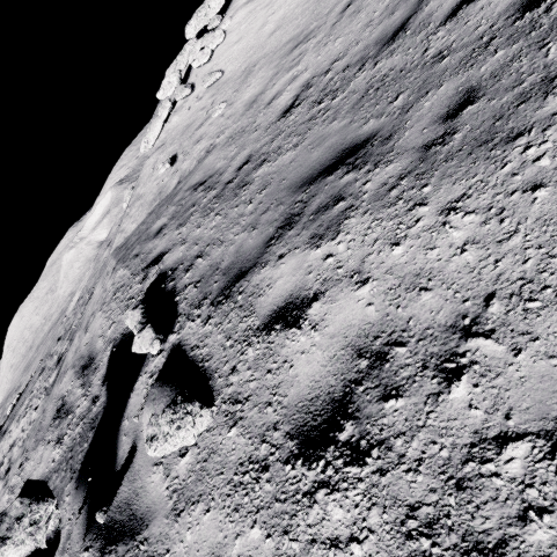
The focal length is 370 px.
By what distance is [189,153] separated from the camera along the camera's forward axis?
10.0 m

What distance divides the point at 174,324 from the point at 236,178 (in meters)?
2.85

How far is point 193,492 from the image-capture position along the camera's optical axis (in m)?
2.99

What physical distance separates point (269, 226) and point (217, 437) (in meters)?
2.35

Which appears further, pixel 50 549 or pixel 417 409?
pixel 50 549

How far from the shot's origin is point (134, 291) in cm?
656

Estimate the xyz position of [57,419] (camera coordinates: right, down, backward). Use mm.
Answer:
(-3961, 2490, -6873)

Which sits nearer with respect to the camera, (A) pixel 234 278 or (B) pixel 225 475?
(B) pixel 225 475

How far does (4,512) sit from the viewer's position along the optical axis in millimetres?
3726

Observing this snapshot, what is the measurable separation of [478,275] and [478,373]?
1.86ft

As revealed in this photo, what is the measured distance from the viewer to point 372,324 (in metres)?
2.54

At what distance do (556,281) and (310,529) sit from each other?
184cm

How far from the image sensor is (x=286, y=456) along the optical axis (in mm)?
2536

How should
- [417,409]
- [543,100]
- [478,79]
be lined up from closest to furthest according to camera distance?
1. [417,409]
2. [543,100]
3. [478,79]

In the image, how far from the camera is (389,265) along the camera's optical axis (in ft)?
8.75

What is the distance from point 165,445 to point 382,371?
2.13 metres

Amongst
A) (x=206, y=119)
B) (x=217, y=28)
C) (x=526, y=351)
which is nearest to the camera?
(x=526, y=351)

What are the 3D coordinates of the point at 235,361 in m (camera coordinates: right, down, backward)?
(-0.39, 0.74, -3.46)

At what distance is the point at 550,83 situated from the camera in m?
2.45

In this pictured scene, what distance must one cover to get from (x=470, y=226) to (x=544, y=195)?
42cm

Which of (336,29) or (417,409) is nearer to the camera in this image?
(417,409)

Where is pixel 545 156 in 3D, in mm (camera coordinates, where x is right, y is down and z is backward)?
(1606, -736, -2175)

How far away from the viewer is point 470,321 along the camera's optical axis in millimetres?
2066
